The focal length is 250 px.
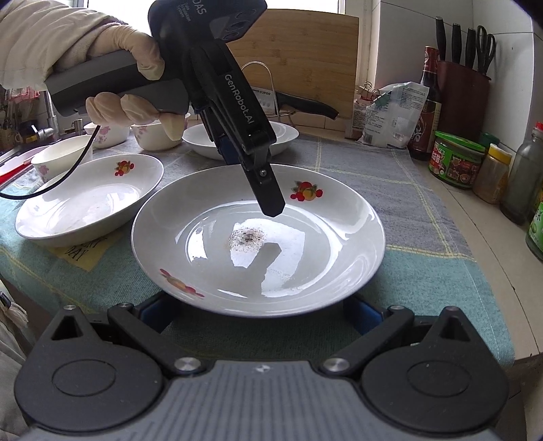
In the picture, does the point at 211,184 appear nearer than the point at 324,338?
No

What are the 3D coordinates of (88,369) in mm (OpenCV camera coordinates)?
(-44, 34, 45)

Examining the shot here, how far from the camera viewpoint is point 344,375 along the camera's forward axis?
54mm

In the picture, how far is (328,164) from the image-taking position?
0.360 m

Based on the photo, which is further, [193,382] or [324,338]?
[324,338]

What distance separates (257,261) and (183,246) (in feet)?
0.169

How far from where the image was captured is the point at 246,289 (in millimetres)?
145

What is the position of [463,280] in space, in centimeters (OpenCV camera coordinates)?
(16.9, 4.1, 16.2)

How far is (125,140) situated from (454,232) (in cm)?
57.7

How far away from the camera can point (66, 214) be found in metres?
0.226

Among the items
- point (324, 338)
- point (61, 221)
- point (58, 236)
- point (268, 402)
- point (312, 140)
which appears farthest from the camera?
point (312, 140)

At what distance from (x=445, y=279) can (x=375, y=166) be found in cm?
24.4

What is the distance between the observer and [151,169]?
0.266 meters

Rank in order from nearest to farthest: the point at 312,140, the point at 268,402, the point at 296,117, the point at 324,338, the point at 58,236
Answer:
the point at 268,402 < the point at 324,338 < the point at 58,236 < the point at 312,140 < the point at 296,117

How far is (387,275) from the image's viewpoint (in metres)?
0.173

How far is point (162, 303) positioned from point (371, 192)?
26.0 cm

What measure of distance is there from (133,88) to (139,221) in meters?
0.089

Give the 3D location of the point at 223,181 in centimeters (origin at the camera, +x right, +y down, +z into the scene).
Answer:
(-3.2, -4.1, 20.2)

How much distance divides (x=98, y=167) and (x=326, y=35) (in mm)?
459

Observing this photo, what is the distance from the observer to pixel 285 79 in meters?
0.416

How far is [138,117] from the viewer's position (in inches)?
5.63

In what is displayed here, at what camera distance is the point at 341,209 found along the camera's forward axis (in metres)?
0.184

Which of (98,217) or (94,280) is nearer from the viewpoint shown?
(94,280)
